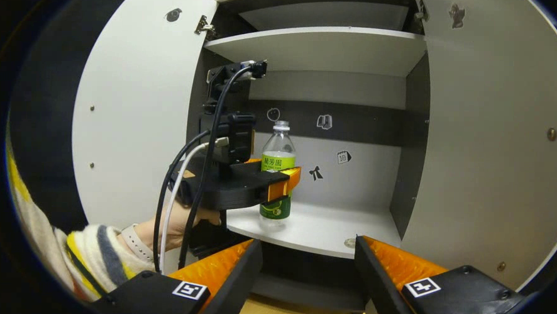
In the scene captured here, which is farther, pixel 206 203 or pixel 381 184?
pixel 381 184

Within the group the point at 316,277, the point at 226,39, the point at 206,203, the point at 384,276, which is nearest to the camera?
the point at 384,276

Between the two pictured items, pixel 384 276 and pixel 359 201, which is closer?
pixel 384 276

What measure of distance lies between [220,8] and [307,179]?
0.61 meters

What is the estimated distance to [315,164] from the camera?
0.56 meters

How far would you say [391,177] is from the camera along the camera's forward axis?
0.48 metres

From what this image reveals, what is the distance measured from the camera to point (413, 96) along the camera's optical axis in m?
0.38

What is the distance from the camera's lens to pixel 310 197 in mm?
576

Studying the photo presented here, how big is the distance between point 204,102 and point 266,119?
8.35 inches

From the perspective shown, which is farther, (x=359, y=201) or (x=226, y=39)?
(x=359, y=201)

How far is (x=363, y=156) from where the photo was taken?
0.51 meters

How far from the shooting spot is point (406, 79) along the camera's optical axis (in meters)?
0.45

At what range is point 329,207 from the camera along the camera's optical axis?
20.32 inches

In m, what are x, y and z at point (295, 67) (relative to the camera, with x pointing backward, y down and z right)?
(-0.538, -0.300, 0.044)

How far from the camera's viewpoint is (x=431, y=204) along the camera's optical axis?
0.20 meters

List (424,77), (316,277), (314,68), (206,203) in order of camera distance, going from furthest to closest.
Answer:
(314,68) > (316,277) > (424,77) > (206,203)

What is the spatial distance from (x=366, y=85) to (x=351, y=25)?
0.24 meters

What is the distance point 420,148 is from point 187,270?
15.85 inches

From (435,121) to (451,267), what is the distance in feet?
0.71

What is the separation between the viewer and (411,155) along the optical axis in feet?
1.21

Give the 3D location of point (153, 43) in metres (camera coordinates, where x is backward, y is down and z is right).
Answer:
(-0.265, -0.236, -0.248)

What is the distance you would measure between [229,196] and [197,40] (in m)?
0.40

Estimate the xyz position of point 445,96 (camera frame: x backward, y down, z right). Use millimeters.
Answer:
(-181, -88, 211)
